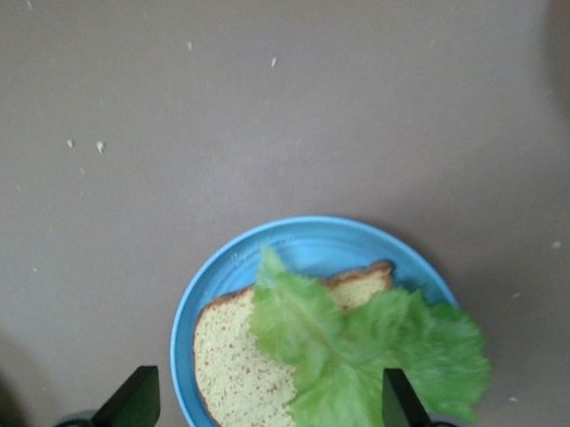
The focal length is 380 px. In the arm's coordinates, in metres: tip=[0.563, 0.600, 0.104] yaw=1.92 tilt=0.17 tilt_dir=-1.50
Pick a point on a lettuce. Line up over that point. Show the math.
Lettuce: at (338, 352)
Going straight down, the gripper lands at: (301, 327)
Gap right in the image ≈ 0.023 m
Gap up in the image ≈ -0.015 m
Image right, in the arm's axes = (cos(yaw), sin(yaw)) = (cos(1.92), sin(1.92)) = (-0.342, 0.940)
Image up, in the arm's axes = (-sin(yaw), cos(yaw)) = (-0.940, -0.342)
Move = gap right * image right + gap up * image up = 0.023 * (-0.342, 0.940) + (-0.015) * (-0.940, -0.342) = (0.006, 0.027) m
Goal = tip + move = (0.563, 0.600) + (0.006, 0.027) = (0.569, 0.627) m
Distance to move = sqrt(0.006^2 + 0.027^2) = 0.028 m
Lined up to begin with (within 0.02 m)? 0.028 >= 0.02, so no
